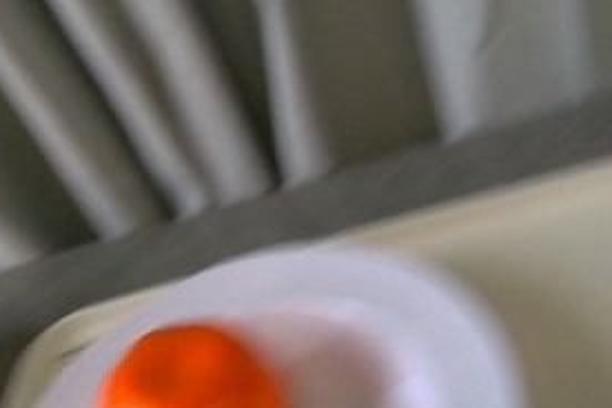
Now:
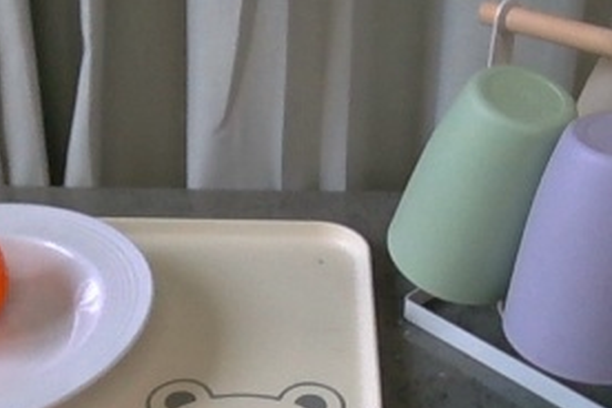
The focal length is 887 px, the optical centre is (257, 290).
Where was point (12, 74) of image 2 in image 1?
[182, 71]
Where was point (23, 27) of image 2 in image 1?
[177, 6]
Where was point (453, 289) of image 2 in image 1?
out of view
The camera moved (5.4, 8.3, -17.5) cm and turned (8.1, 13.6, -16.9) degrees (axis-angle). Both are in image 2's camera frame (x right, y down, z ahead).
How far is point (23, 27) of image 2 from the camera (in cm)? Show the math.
Same point in image 1: (177, 6)
Lens distortion: small
Corrected for the turn = (177, 6) rotated by (-8.1, -13.6, 16.9) degrees = (36, 88)
Parallax in y = 88 - 27 = 61 px
Pixels from centre = 88 - 290 = -202 px
Depth = (focal length * move down - pixels from centre * move ahead) / parallax = (887 * 8.3 - (-202) * (-17.5)) / 61 = (7362.1 - 3535) / 61 = 3827.1 / 61 = 62.7 cm
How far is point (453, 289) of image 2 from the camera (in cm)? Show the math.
Same point in image 1: out of view, so can't triangulate
Estimated depth: about 45.2 cm
